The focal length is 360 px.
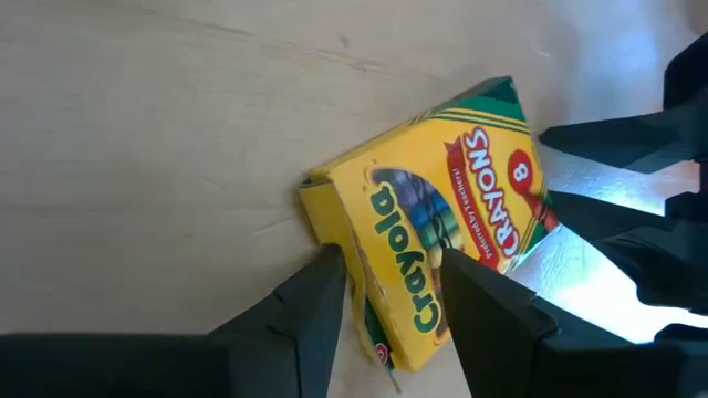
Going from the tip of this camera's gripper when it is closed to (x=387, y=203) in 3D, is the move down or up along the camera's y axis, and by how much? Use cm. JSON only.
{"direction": "up", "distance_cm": 1.9}

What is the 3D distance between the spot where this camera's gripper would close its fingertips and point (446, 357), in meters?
0.06

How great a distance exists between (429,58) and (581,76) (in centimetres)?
11.8

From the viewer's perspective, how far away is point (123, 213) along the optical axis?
80 millimetres

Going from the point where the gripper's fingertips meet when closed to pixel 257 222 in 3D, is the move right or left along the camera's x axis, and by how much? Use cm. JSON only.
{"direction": "left", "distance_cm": 3.7}

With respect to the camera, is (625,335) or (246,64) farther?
(625,335)

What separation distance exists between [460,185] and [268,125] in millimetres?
64

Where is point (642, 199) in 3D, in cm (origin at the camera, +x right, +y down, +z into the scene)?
(19.0, -0.2, 23.6)

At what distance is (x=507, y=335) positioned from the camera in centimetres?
6.7

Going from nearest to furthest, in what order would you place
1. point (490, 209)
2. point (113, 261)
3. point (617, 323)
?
point (113, 261)
point (490, 209)
point (617, 323)

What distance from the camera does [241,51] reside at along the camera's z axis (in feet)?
0.31

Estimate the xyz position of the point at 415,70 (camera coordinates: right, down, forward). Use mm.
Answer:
(21, -48, 129)

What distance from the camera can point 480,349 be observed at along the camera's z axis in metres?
0.08

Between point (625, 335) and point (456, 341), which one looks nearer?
point (456, 341)

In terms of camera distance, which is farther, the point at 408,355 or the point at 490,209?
the point at 490,209

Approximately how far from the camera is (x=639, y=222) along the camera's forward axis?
151 millimetres

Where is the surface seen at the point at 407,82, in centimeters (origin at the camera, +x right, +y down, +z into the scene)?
(1.8, -4.3, 12.7)

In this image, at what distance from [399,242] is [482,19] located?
0.11 metres

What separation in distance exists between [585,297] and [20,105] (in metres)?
0.25

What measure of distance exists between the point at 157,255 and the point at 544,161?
17.1 centimetres

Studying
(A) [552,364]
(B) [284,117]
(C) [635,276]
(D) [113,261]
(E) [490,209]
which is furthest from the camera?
(C) [635,276]

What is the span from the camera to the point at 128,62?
3.16 inches

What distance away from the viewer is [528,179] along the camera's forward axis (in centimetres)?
14.4

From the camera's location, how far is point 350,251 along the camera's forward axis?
3.97 inches

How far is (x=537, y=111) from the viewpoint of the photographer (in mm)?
173

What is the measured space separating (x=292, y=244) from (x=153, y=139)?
44 mm

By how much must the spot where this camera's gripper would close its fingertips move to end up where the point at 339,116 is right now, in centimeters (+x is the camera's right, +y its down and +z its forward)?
(-1.6, -4.6, 0.2)
